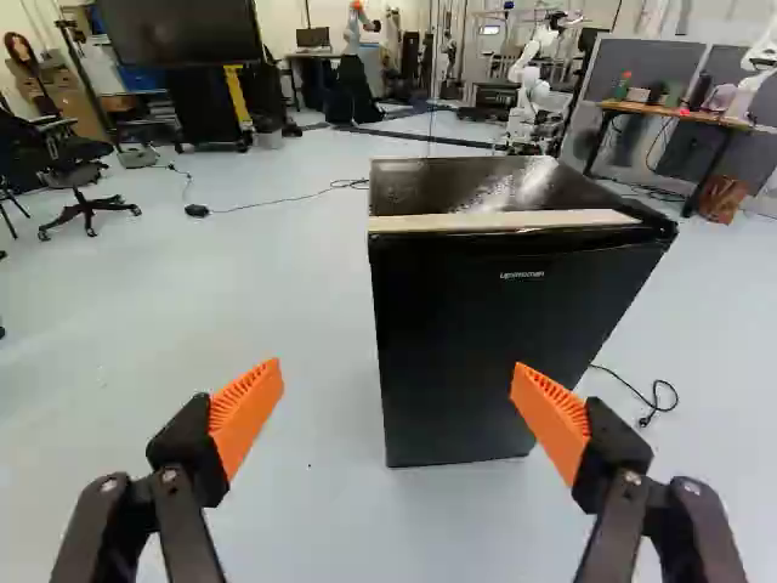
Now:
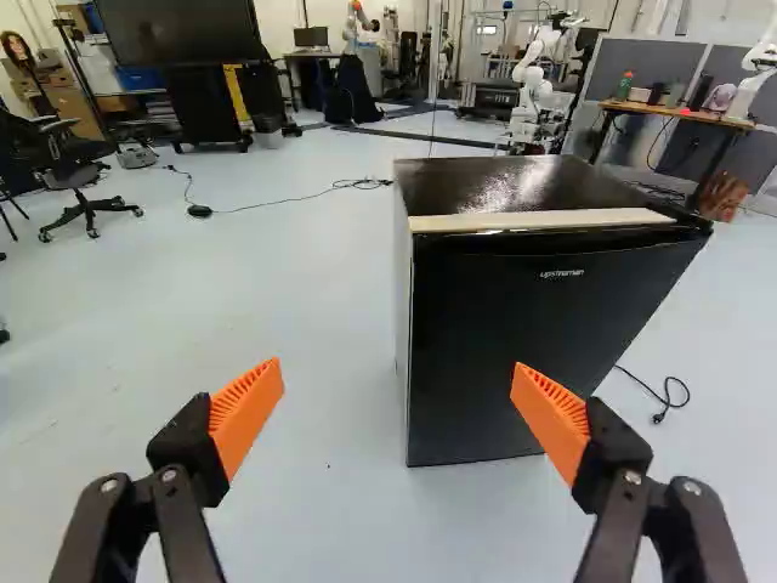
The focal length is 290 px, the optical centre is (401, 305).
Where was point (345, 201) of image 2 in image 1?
[342, 201]
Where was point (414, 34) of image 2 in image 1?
[416, 34]
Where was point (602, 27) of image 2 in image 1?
[605, 27]
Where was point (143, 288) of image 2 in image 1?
[138, 286]
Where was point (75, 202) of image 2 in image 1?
[75, 201]
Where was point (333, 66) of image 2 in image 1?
[334, 66]
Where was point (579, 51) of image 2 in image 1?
[582, 52]
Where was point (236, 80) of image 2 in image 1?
[236, 81]
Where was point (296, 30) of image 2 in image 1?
[298, 31]
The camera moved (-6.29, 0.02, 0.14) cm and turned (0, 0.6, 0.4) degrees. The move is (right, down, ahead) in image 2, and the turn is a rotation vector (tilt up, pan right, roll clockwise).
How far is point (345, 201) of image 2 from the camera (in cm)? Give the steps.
Same point in image 1: (342, 201)
Lens distortion: small
Corrected for the turn = (342, 201) rotated by (0, -0.6, -0.4) degrees = (338, 201)
Parallax in x = 338 - 345 = -7 px, too small to triangulate
Estimated depth ~ 249.7 cm
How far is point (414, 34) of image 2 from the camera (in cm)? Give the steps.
Same point in image 1: (416, 34)
Lens distortion: small
Corrected for the turn = (416, 34) rotated by (0, -0.6, -0.4) degrees = (411, 34)
Parallax in x = 411 - 414 = -3 px, too small to triangulate
Estimated depth ~ 617.8 cm
